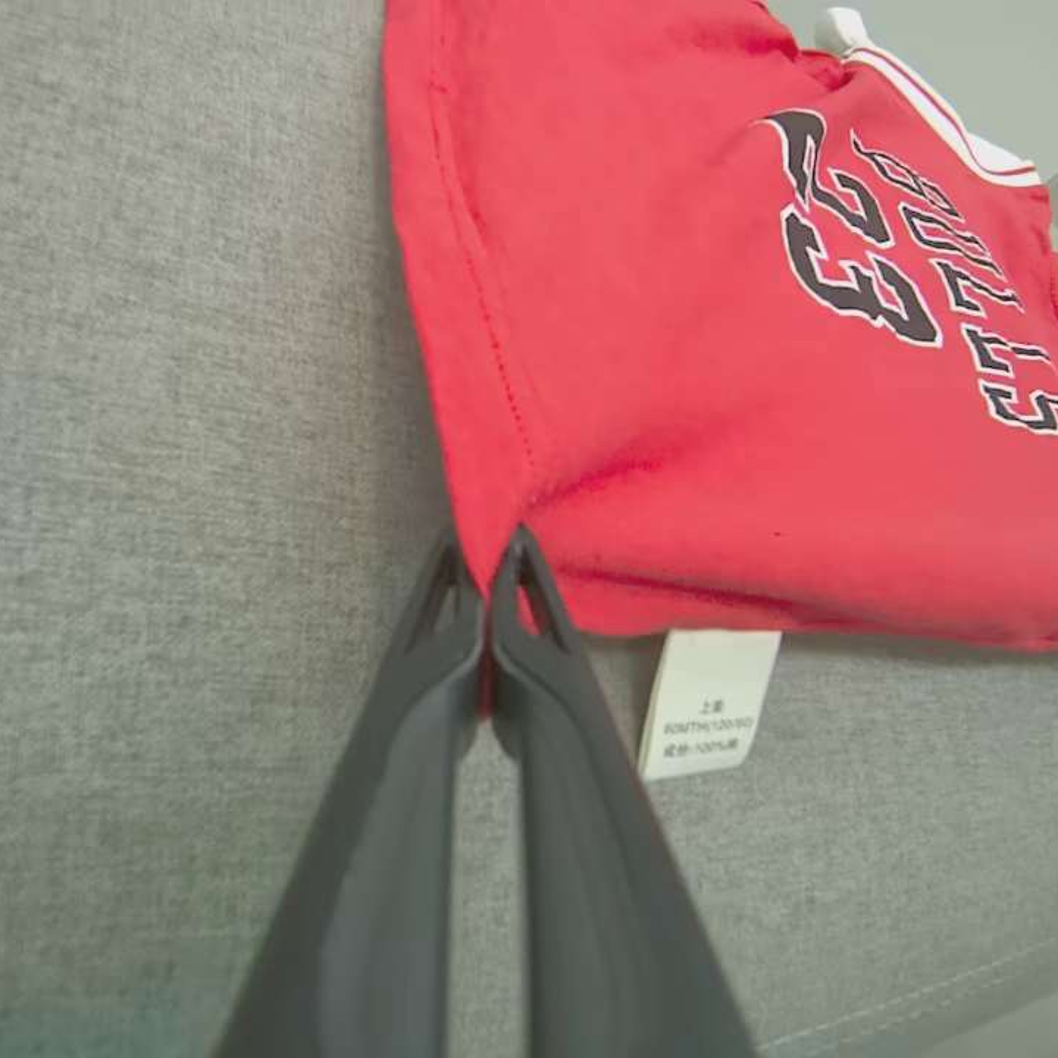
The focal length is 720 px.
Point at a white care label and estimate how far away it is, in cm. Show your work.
Position in the image: (706, 703)
Opposite edges: (686, 776), (724, 631)
Span in the image = sqrt((724 - 686)^2 + (776 - 631)^2) = 150 px
Real span: about 3.0 cm
Distance from the camera = focal length * real span / span in the image = 720 * 3.0 / 150 = 14.4 cm
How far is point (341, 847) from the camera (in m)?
0.059
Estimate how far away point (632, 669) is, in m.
0.145
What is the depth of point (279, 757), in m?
0.108
